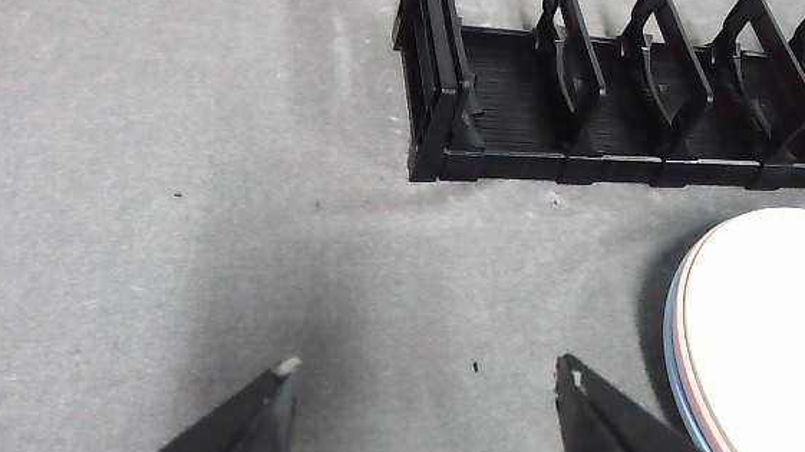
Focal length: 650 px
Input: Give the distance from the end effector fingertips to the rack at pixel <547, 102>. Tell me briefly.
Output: 34.0cm, roughly.
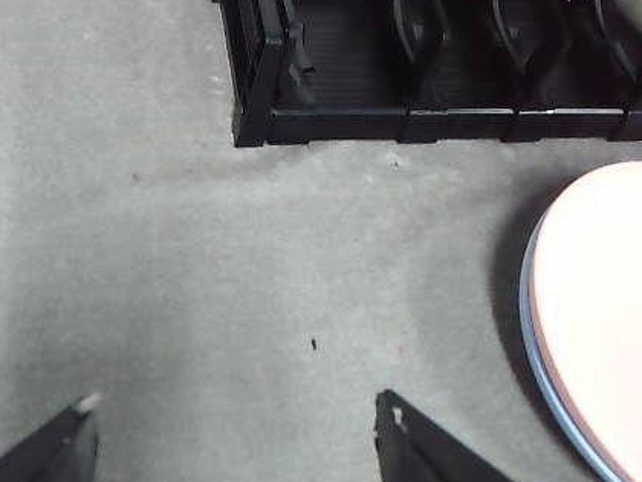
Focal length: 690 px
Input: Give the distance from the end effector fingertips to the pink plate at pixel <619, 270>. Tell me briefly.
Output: 33.0cm, roughly.
